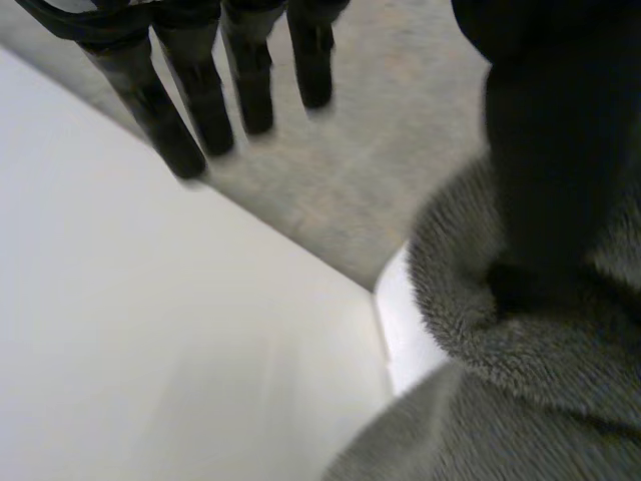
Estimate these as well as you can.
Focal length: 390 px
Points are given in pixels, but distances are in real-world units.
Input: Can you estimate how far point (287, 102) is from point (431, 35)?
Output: 178 mm
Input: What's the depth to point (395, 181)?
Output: 506 mm
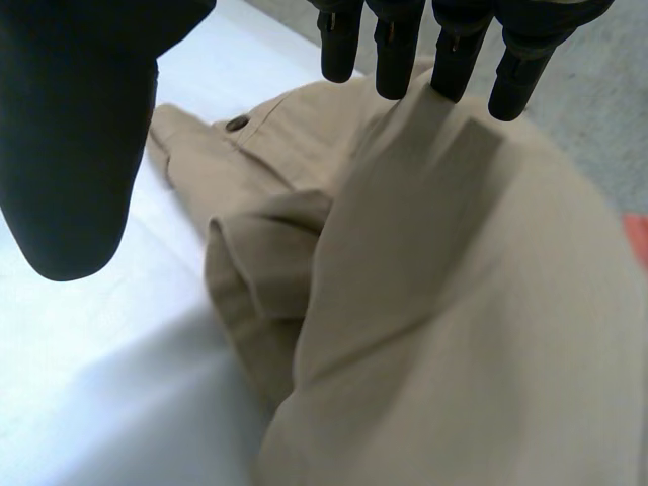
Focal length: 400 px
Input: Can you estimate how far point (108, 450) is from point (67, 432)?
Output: 16 mm
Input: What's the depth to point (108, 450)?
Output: 141 mm
